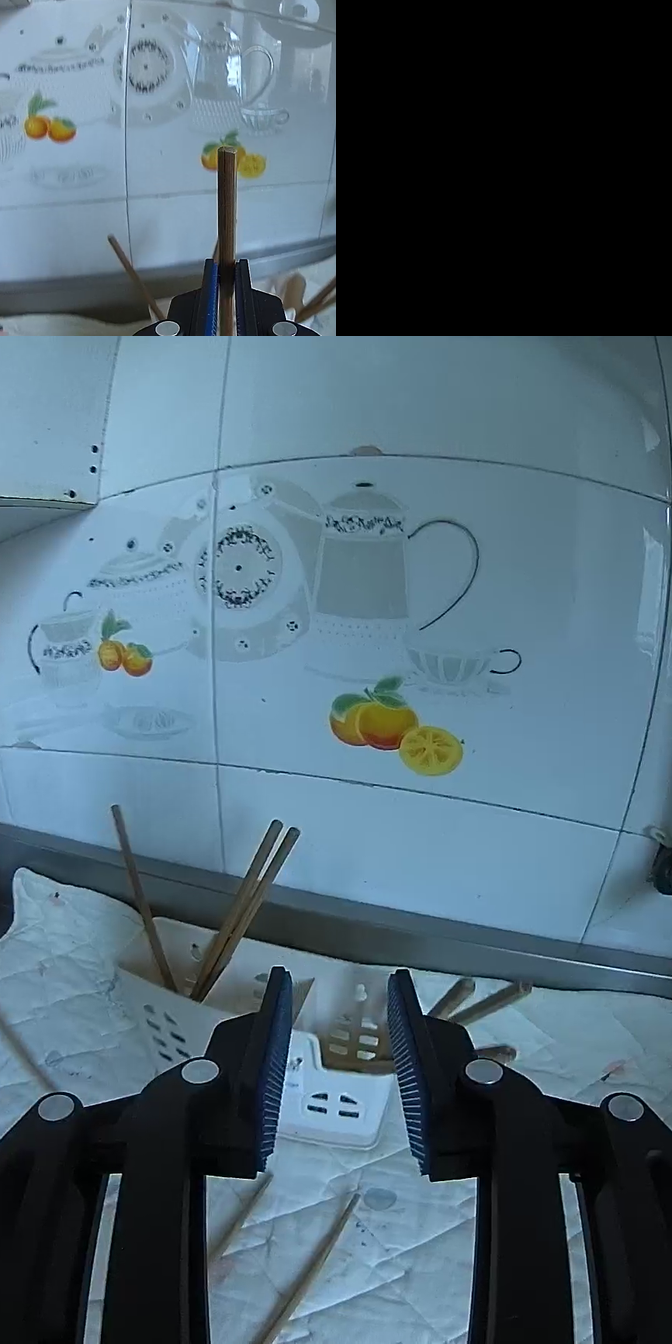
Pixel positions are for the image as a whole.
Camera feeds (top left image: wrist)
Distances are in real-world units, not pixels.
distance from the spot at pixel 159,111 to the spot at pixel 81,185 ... 0.133 m
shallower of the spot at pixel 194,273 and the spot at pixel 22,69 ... the spot at pixel 22,69
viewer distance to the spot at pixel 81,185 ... 0.377 m
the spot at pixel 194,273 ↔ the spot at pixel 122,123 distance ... 0.231 m
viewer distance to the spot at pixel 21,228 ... 0.371 m
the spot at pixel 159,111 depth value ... 0.377 m
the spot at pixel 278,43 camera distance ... 0.387 m
